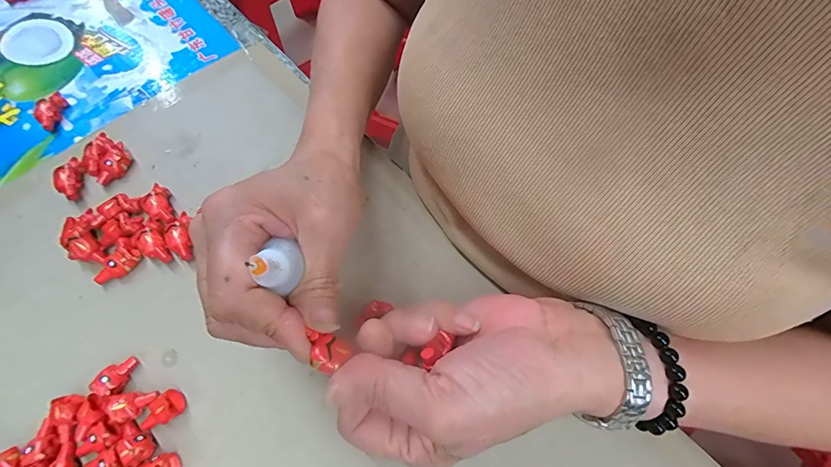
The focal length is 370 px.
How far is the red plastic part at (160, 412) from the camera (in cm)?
23.1
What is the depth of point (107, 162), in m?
0.292
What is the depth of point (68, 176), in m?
0.287
